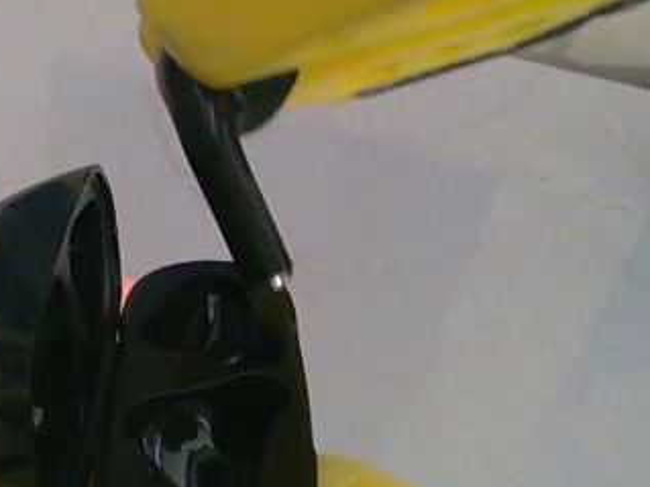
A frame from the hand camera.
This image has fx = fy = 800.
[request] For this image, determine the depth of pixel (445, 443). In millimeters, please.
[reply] 269
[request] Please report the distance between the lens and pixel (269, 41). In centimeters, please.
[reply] 7.6
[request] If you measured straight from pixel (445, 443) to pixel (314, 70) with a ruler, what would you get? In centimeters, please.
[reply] 19.8
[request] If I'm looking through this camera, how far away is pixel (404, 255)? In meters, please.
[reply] 0.354
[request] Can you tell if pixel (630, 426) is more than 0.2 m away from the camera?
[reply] yes
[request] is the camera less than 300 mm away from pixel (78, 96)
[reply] no
